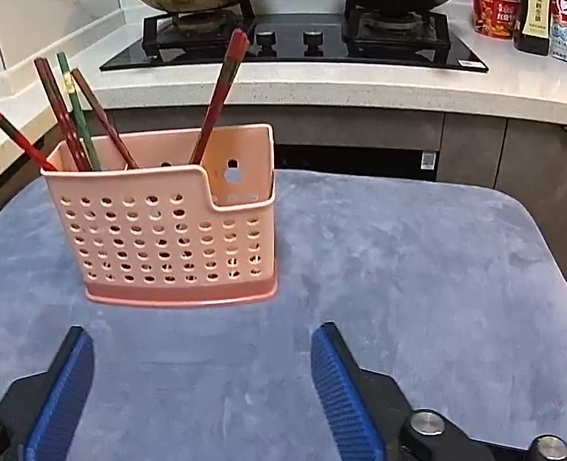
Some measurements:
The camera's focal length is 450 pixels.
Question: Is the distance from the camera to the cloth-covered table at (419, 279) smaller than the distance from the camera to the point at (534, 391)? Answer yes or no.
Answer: no

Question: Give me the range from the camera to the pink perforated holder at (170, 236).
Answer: 36 centimeters

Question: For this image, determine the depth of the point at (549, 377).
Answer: 33 centimeters

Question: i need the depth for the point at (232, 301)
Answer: 41 centimeters

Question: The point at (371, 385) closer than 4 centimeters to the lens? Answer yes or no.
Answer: no

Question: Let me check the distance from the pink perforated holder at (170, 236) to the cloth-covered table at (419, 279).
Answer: 24 centimeters

